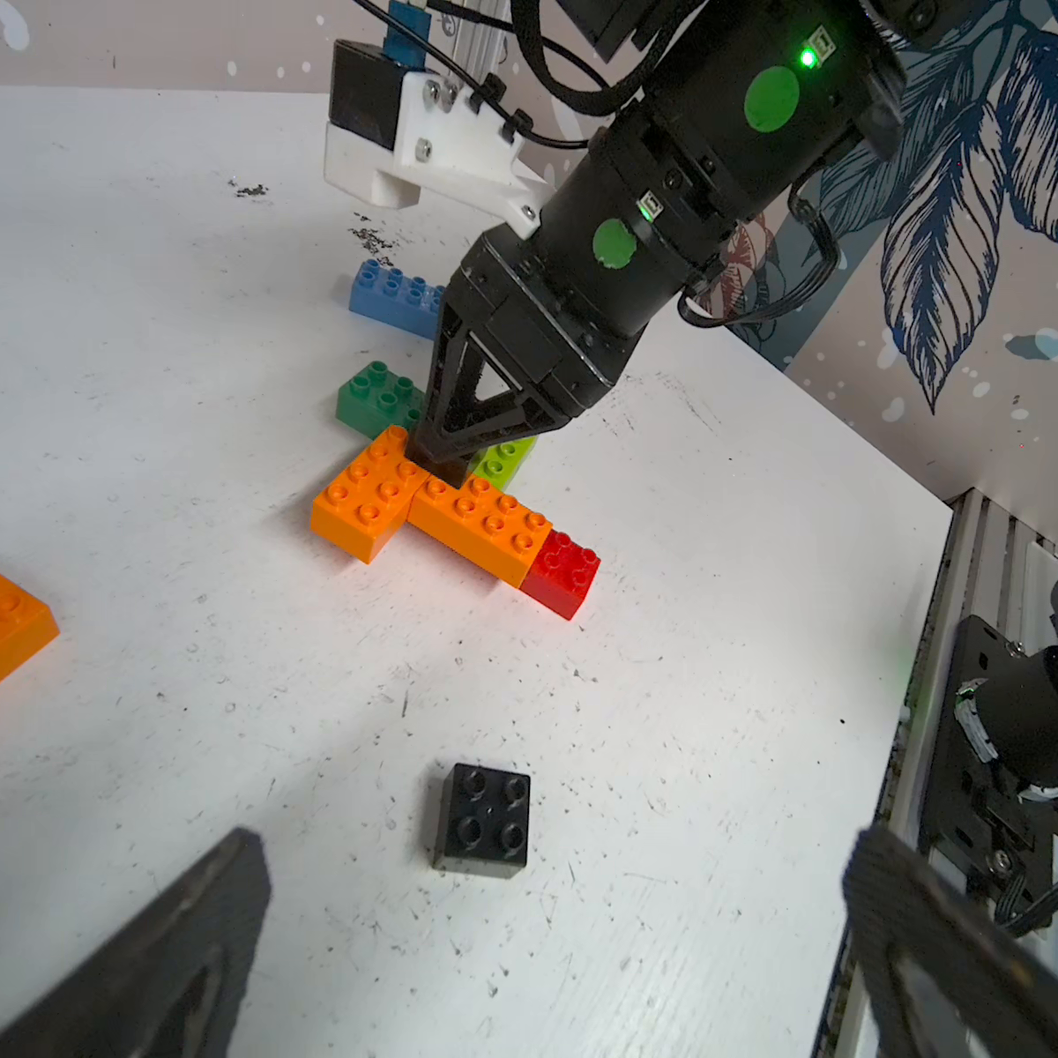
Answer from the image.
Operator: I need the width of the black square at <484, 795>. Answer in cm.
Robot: ~3.3 cm
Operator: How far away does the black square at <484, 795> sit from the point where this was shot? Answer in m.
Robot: ~0.228 m
